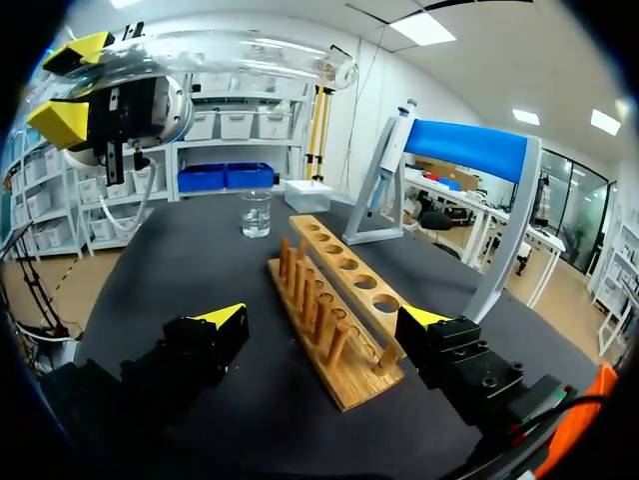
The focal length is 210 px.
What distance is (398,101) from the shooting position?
2589 millimetres

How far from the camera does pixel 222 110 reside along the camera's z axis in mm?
1641

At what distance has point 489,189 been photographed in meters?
4.230

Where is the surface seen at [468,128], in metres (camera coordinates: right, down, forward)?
(0.212, -0.154, 0.226)

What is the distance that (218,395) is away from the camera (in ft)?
0.421

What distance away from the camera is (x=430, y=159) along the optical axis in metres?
2.882

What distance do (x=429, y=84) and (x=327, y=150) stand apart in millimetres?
2418

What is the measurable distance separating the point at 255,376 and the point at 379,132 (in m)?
3.092

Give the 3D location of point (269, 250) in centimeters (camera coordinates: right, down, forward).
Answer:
(-10.0, 3.1, 37.7)

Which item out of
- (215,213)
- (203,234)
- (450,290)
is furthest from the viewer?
(215,213)

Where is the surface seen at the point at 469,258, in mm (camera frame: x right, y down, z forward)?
(1340, 228, 1590)

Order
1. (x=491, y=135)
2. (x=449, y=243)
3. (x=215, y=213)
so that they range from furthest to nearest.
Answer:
(x=449, y=243) > (x=215, y=213) > (x=491, y=135)

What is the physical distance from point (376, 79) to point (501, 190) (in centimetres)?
436.1

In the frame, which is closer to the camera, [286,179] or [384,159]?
[384,159]

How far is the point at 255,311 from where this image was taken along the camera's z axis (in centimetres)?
23.8

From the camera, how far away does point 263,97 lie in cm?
144.5

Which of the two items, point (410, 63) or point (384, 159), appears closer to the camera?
point (384, 159)

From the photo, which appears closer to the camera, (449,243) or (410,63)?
(449,243)

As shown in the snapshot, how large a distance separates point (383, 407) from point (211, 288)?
0.260 metres

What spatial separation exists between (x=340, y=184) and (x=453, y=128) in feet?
8.296

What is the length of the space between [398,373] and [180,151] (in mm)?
2196

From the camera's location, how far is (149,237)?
355 millimetres

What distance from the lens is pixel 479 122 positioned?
3.637 meters
